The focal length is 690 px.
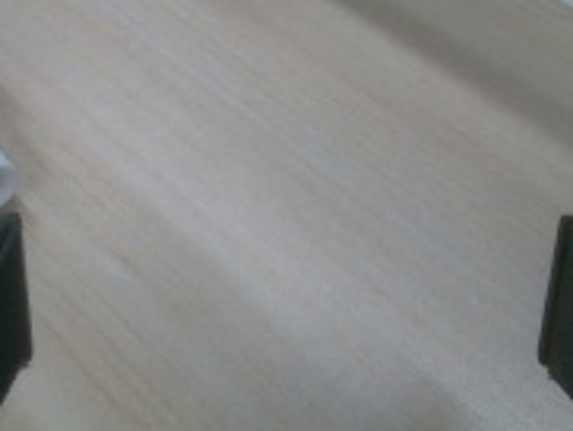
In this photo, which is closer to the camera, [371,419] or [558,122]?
[371,419]

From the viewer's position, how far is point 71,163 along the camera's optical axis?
15.4 cm

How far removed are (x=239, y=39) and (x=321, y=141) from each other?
0.036 metres

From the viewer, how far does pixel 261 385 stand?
0.436ft

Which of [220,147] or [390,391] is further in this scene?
[220,147]

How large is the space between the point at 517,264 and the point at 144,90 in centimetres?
9.2

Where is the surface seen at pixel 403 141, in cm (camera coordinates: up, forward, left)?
(1.7, 15.8, -2.6)

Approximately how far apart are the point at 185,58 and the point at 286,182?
0.043 m

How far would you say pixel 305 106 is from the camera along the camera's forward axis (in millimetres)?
162

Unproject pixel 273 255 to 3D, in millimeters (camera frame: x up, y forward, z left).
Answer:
(-8, 145, 3)

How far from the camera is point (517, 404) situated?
0.436 feet

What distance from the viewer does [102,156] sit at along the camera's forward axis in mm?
155

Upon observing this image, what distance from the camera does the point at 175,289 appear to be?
0.141 m

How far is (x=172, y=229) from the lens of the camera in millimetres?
147

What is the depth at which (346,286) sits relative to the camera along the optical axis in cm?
14.2

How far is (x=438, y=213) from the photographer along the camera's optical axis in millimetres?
150

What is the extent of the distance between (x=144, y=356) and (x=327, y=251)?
0.043m

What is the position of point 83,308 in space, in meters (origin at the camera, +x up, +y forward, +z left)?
(-0.019, 0.139, 0.042)

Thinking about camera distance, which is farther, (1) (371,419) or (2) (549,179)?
(2) (549,179)

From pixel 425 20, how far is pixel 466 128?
0.107 ft
